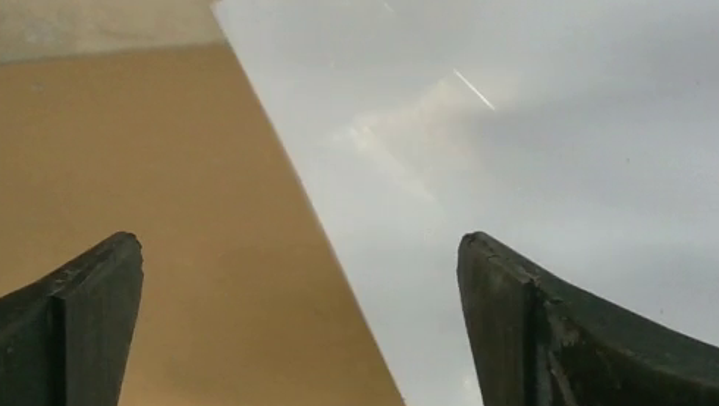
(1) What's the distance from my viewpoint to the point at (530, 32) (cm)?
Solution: 23 cm from the camera.
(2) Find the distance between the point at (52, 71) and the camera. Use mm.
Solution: Somewhere near 302 mm.
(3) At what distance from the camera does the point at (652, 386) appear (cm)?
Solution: Estimated at 7 cm.
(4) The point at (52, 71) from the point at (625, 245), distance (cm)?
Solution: Approximately 27 cm.
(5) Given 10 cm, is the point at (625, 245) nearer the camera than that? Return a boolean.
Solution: False
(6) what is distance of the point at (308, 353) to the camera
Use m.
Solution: 0.28 m from the camera.
